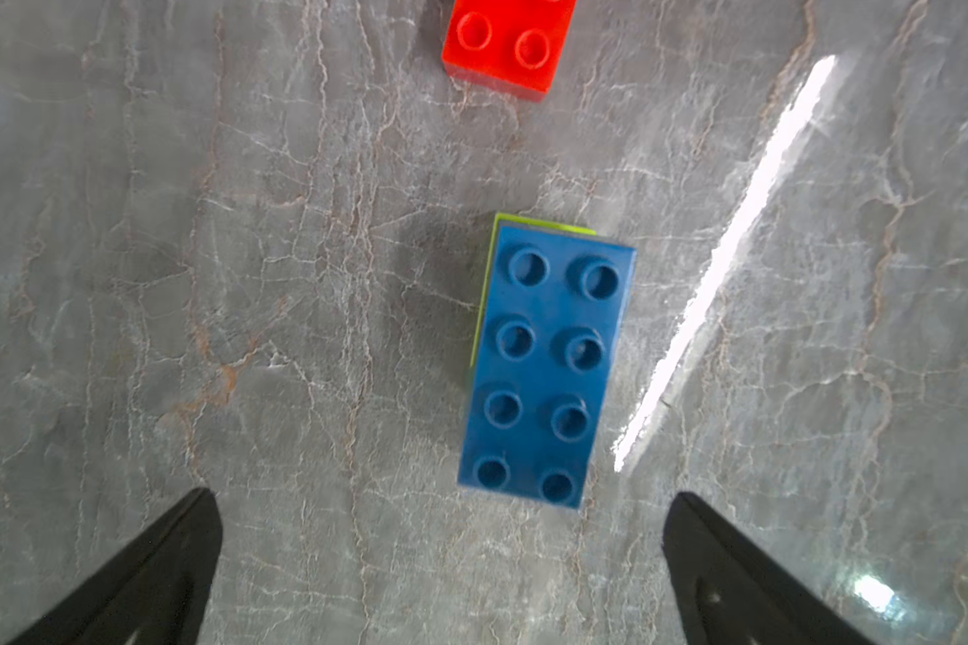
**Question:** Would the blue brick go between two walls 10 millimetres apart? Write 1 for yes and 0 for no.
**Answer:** 0

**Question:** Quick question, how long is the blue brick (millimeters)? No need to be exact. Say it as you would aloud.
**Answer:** sixty-one millimetres

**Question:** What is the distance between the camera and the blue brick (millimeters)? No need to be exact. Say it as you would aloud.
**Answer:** one hundred four millimetres

